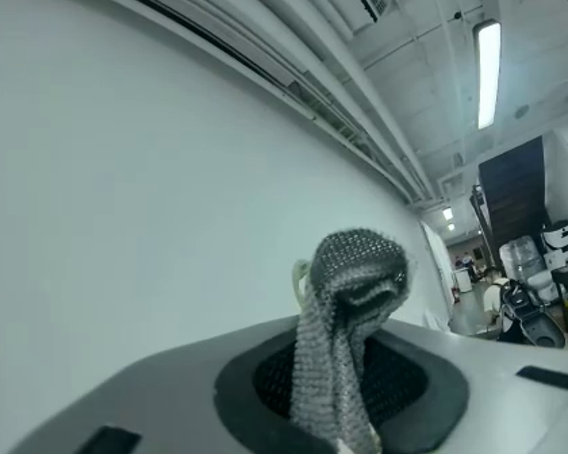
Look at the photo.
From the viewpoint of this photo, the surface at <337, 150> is 1.49 metres away.
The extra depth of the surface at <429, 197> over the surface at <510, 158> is 1.11 metres.
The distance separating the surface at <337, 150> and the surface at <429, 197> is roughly 2.32 metres.
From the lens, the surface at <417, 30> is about 0.78 metres away.
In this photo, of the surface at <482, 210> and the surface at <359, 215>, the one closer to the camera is the surface at <359, 215>.
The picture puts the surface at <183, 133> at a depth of 0.64 metres.
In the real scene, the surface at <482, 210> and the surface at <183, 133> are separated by 4.61 metres, point to point.
